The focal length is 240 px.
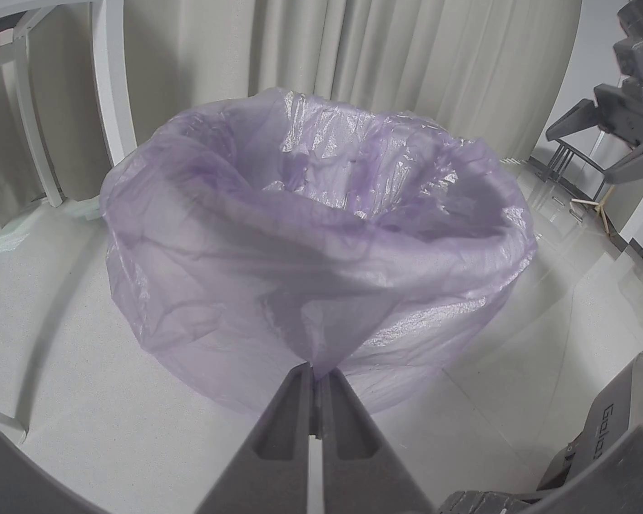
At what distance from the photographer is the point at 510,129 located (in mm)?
1096

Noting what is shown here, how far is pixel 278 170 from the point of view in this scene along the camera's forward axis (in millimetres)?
225

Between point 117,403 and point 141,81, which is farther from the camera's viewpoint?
point 141,81

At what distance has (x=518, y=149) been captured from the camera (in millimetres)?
1454

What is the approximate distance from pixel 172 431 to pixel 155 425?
0.065 feet

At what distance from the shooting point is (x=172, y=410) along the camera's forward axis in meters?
0.194

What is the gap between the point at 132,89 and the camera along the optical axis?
0.827 ft

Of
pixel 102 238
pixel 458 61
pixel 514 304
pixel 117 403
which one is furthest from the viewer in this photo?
pixel 458 61

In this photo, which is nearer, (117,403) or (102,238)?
(117,403)

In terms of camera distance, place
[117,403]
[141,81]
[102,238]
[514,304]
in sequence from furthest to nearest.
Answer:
[514,304] > [102,238] > [141,81] > [117,403]

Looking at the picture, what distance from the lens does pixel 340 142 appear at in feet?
0.727

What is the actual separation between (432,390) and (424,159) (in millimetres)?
281

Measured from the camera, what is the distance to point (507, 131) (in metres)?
1.100

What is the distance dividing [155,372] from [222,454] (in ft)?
0.381

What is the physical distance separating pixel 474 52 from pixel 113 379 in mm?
1185

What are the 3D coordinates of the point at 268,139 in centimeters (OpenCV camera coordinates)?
(-5.0, -11.1, 20.2)

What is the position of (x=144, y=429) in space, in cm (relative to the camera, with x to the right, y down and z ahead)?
(-17.9, 18.2, 17.2)

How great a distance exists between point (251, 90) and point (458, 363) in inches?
24.25

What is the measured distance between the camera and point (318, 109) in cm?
20.6

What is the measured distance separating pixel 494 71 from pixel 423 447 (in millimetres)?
1207

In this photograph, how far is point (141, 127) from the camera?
30.6cm

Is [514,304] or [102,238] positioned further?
[514,304]

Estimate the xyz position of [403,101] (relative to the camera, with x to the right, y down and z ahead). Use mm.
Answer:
(263, -484, 632)
